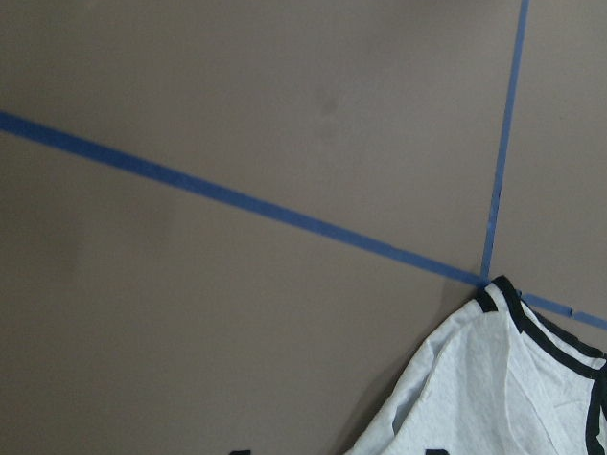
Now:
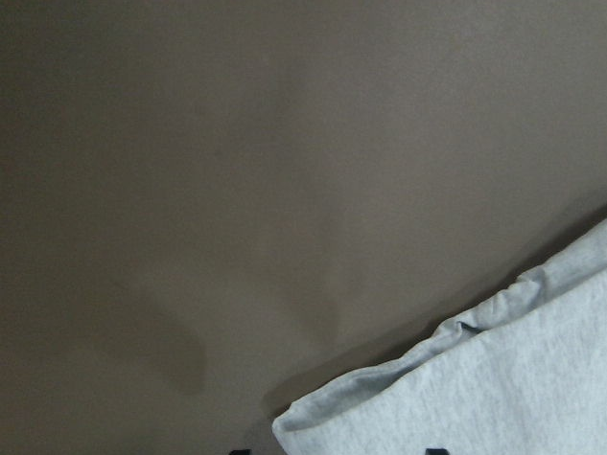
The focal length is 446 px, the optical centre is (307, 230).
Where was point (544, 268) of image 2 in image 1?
out of view
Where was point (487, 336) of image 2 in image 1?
out of view
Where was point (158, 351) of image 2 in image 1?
out of view
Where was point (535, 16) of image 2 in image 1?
[298, 311]
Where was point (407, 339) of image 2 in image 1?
out of view
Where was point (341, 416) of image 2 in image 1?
out of view
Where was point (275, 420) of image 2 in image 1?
out of view
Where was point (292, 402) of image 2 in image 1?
out of view
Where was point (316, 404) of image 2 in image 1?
out of view
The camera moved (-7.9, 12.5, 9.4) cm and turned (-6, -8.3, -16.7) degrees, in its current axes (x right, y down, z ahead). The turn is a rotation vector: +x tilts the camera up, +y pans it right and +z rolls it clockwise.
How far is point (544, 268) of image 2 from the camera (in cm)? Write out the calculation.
Same point in image 1: out of view, so can't triangulate
Depth ≈ 21.3 cm
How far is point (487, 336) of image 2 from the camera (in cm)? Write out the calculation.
Same point in image 1: out of view, so can't triangulate
Depth ≈ 19.7 cm
